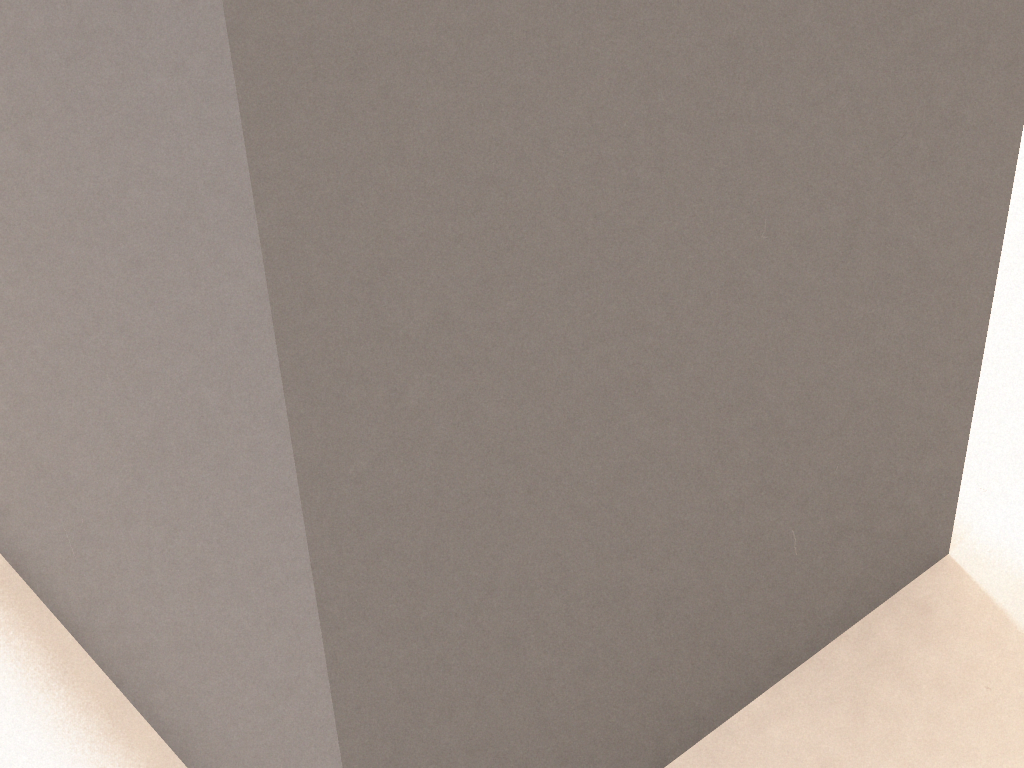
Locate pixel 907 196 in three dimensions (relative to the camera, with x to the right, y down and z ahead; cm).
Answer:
(8.6, -4.1, 31.9)

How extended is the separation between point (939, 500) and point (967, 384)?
36 mm

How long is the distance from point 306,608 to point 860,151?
144 mm

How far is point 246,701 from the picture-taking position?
302 mm

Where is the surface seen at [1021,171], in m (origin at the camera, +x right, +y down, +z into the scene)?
(0.208, -0.087, 0.602)

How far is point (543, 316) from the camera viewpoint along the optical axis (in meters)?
0.256

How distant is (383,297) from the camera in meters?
0.229

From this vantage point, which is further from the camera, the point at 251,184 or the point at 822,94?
the point at 822,94

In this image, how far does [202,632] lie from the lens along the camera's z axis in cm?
30.7

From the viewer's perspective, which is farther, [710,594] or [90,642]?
[90,642]

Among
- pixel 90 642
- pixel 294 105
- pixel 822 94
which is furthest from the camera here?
pixel 90 642

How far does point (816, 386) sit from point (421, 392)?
11.8 centimetres

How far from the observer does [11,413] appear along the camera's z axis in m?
0.355

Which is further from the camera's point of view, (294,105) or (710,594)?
(710,594)

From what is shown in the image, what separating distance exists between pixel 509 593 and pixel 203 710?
0.292 feet

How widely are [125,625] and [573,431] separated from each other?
5.46 inches

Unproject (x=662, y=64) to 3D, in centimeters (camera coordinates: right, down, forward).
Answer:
(2.5, -5.4, 24.9)

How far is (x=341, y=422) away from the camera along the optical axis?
0.770 feet

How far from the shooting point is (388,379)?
0.238 meters

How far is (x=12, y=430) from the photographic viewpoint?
0.361 metres

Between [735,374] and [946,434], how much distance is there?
0.103 m

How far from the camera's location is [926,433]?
1.226 feet

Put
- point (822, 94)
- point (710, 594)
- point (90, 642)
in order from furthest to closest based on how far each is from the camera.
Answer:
1. point (90, 642)
2. point (710, 594)
3. point (822, 94)
